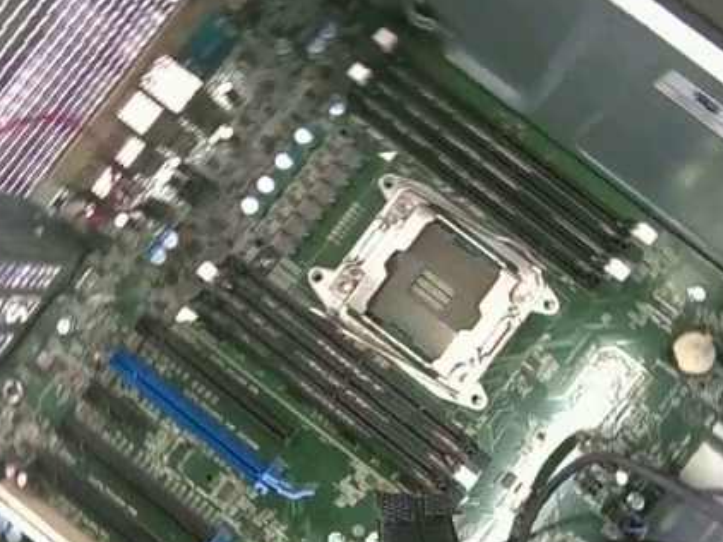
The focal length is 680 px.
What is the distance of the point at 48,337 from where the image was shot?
1.081 ft

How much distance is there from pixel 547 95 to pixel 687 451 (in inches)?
7.00

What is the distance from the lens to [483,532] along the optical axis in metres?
0.311

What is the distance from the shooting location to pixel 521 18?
0.227 metres

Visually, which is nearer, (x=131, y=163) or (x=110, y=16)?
(x=110, y=16)

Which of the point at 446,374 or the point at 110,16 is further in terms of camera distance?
the point at 446,374

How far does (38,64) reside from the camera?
24.2 cm

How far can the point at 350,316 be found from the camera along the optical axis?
31.9 centimetres

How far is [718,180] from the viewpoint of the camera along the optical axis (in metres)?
0.242

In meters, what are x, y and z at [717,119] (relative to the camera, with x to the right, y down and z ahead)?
(0.112, -0.048, 0.207)

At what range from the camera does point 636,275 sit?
313 millimetres

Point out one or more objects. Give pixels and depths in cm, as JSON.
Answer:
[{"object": "bare processor socket", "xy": [427, 287], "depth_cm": 31.7}]

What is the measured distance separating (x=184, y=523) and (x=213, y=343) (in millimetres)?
85

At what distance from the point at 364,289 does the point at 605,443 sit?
134 mm

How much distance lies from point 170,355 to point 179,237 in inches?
2.21

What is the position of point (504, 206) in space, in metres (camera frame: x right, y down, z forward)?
(0.068, -0.030, 0.317)

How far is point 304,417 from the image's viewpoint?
320 millimetres

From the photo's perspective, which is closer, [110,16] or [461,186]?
[110,16]
